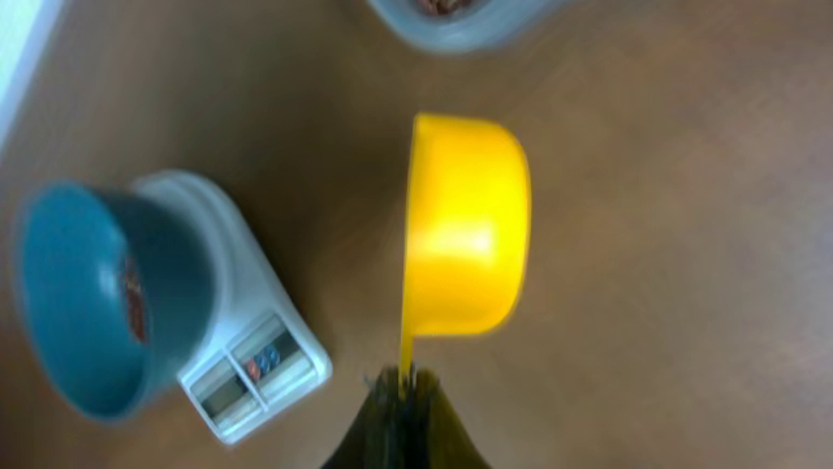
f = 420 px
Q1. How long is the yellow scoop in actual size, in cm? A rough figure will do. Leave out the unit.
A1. 6

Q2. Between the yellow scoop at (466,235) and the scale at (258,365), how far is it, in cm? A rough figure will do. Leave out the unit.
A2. 29

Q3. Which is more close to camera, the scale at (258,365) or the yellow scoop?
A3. yellow scoop

